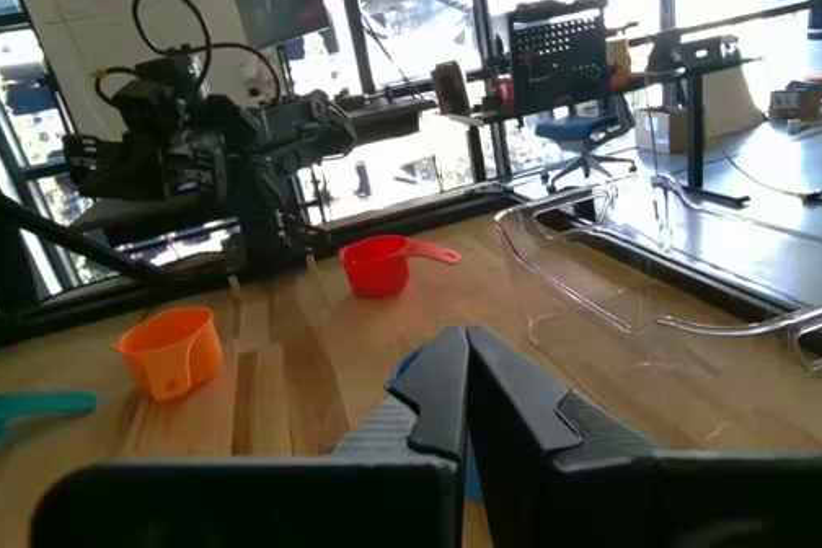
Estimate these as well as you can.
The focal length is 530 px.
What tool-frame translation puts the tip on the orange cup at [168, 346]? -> Estimate: 0.228 m to the left, 0.179 m down and 0.304 m forward.
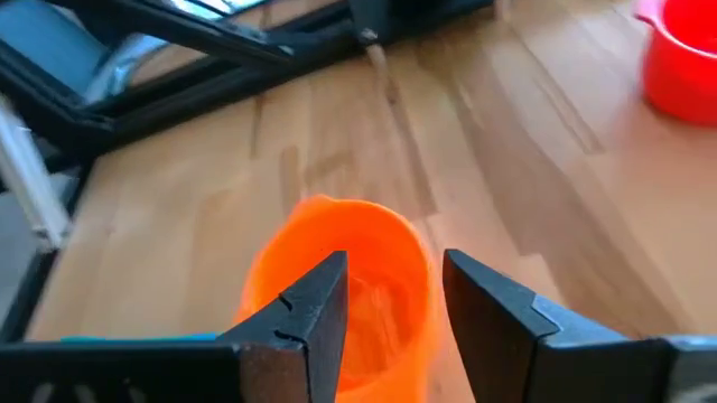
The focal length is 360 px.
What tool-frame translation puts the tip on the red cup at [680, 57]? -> Estimate: 0.142 m to the right, 0.060 m up and 0.092 m forward.
